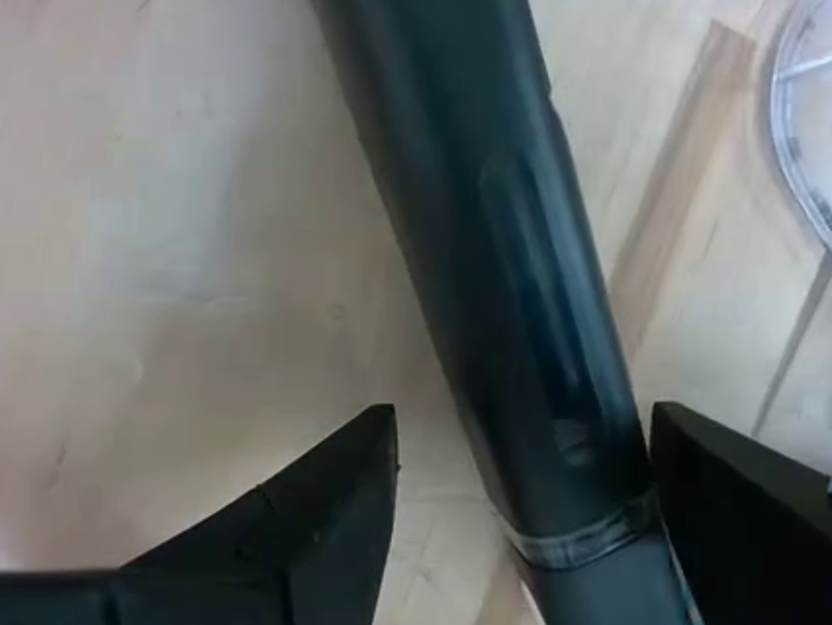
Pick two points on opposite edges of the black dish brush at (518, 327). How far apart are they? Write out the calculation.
True span ~ 3.0 cm
Edges: (437, 355), (606, 297)
Apparent span = sqrt((606 - 437)**2 + (355 - 297)**2) = 179 px
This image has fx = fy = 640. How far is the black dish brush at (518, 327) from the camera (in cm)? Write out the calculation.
Depth = focal length * true span / apparent span = 640 * 3.0 / 179 = 10.7 cm
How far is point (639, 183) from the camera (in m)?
0.122
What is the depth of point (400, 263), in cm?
11.8
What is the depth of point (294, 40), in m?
0.108
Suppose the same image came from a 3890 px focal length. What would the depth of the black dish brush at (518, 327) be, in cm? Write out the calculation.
Depth = focal length * true span / apparent span = 3890 * 3.0 / 179 = 65.2 cm
